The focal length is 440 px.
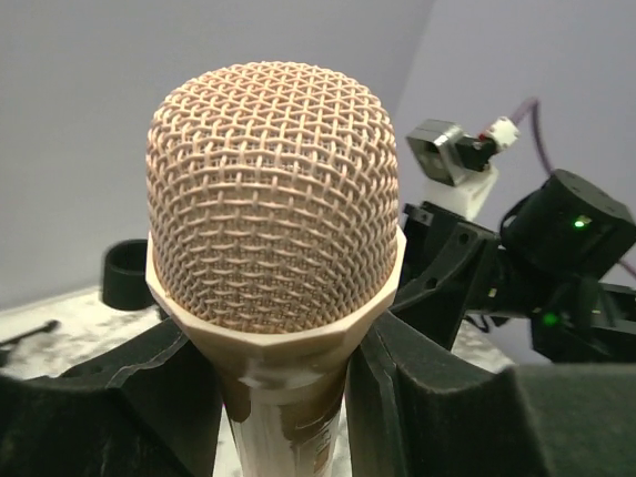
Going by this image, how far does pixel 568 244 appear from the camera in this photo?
1.001ft

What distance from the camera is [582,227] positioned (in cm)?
29.8

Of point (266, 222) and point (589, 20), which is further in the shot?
point (589, 20)

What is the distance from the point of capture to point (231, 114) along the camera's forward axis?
0.212ft

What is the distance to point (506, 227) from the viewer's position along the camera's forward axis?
334mm

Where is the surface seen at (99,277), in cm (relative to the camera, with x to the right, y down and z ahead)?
(-36.6, 6.6, 71.7)

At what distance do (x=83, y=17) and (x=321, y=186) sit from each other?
558 millimetres

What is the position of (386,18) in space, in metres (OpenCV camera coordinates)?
(0.126, -0.404, 0.792)

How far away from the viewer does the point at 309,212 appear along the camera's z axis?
2.47 inches

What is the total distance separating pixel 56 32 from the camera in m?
0.48

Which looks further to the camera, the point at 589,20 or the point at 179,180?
the point at 589,20

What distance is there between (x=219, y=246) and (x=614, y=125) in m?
0.79

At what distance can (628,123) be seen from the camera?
661mm

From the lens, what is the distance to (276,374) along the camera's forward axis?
2.81 inches

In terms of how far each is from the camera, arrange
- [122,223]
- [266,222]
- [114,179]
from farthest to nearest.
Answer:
[122,223], [114,179], [266,222]

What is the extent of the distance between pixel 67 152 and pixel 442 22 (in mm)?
711

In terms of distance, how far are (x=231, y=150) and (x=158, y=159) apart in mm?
13

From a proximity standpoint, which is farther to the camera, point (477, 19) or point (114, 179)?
point (477, 19)

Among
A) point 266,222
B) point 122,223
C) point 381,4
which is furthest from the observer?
point 381,4

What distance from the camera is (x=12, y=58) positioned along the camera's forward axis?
1.524ft

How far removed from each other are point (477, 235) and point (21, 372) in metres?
0.61

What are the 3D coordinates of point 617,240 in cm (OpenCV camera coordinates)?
(20.8, 0.1, 30.3)

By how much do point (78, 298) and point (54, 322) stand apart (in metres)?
0.06
